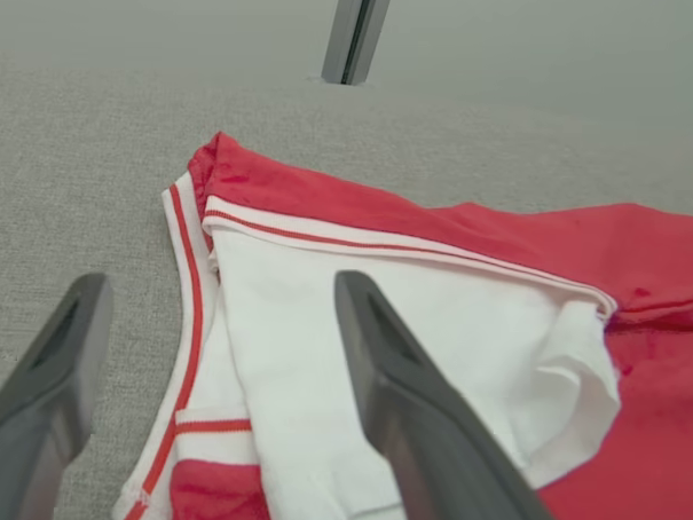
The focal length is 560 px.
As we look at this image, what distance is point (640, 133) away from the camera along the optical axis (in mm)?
496

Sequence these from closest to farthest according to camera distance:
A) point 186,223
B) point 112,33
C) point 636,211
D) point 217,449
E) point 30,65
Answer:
point 217,449, point 186,223, point 636,211, point 30,65, point 112,33

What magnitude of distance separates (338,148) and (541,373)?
19.8 cm

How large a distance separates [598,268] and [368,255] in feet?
0.329

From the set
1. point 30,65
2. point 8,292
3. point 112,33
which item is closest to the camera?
point 8,292

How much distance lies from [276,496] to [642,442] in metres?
0.131

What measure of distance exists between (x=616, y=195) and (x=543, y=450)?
24.4 centimetres

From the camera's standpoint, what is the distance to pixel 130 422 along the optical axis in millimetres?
172

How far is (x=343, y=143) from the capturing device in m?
0.344

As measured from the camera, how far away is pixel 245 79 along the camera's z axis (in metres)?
0.409

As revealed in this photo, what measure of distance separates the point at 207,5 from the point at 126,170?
0.507m

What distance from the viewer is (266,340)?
7.60 inches

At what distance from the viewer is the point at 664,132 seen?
0.512 metres

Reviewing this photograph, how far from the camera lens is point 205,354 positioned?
0.189m

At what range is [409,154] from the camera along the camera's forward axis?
1.151 feet

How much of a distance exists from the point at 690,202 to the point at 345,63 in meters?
0.505

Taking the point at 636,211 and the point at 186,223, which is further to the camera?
the point at 636,211

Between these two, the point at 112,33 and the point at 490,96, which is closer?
the point at 112,33

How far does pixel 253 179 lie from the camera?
9.48 inches

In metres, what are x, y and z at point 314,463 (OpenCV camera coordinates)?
(-0.009, 0.059, 0.163)

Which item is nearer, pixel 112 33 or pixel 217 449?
pixel 217 449

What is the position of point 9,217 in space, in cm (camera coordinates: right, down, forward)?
(-14.6, -1.9, 22.3)

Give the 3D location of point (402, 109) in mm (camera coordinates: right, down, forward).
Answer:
(41, -110, 420)
